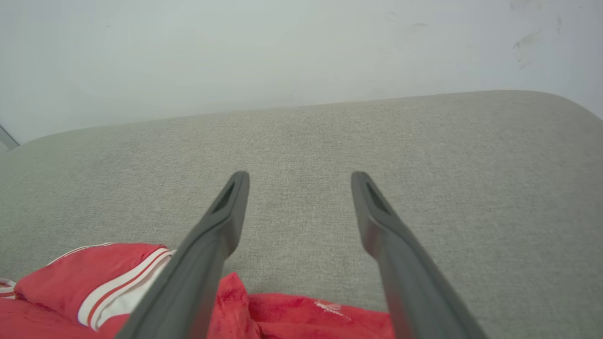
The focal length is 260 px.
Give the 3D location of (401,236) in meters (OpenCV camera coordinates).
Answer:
(0.030, 0.020, 0.078)

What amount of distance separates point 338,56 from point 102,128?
51.2 cm

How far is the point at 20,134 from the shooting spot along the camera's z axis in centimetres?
78.8

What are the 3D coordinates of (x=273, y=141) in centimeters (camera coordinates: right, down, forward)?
(-3.9, -4.0, 35.7)

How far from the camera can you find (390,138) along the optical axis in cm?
32.6

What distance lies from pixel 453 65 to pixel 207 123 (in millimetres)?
499

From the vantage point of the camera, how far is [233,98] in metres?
0.622

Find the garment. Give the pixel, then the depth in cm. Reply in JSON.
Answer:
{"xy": [288, 325], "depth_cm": 16.6}

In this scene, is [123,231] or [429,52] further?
[429,52]

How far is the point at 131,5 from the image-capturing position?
1.655 ft

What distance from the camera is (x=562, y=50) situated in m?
0.477

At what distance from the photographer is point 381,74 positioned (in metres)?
0.548

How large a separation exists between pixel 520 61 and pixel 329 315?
0.617m

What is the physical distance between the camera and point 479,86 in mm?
540

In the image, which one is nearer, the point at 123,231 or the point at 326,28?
the point at 123,231

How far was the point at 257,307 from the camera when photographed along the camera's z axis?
0.613 ft

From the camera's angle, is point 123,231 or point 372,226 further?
point 123,231

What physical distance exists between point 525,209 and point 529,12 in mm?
443
